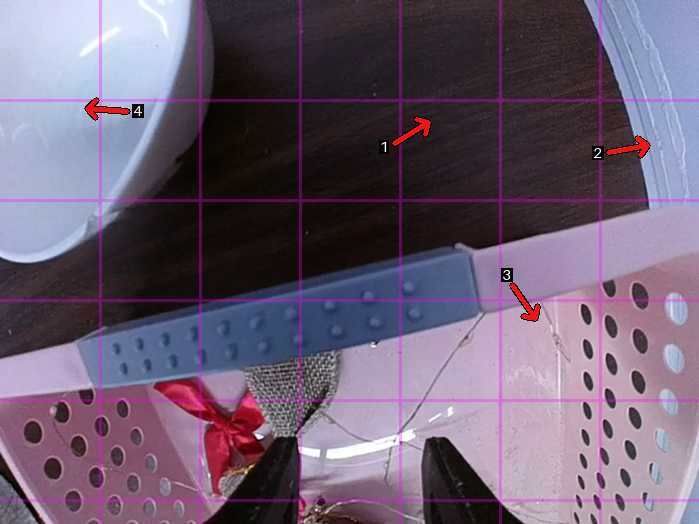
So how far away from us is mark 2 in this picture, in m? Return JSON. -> {"result_m": 0.133}
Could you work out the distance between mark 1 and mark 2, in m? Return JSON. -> {"result_m": 0.111}
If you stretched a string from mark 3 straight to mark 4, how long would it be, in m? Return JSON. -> {"result_m": 0.208}
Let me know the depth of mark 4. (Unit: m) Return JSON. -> {"result_m": 0.118}
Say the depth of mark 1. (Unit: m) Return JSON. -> {"result_m": 0.135}
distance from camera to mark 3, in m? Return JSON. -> {"result_m": 0.141}
